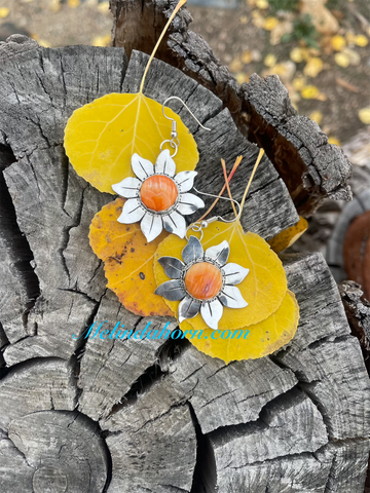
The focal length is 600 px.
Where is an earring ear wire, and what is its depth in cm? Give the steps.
Position in the image: (174, 125)
Endpoints: (173, 156), (180, 98)
Apparent size = √((180 − 173)² + (156 − 98)²) = 58 px
True size ≈ 1.9 cm
Depth = focal length × true size / apparent size = 600 × 1.9 / 58 = 19.7 cm
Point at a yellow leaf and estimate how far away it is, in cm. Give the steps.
Position in the image: (121, 138)
Endpoints: (65, 143), (188, 131)
Apparent size = √((188 − 65)² + (143 − 131)²) = 124 px
True size ≈ 3.9 cm
Depth = focal length × true size / apparent size = 600 × 3.9 / 124 = 18.9 cm
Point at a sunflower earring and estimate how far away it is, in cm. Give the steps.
Position in the image: (159, 190)
Endpoints: (148, 241), (179, 98)
Apparent size = √((179 − 148)² + (241 − 98)²) = 146 px
True size ≈ 4.7 cm
Depth = focal length × true size / apparent size = 600 × 4.7 / 146 = 19.3 cm
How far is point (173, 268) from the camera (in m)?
0.188
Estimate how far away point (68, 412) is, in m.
0.197
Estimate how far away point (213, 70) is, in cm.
20.8
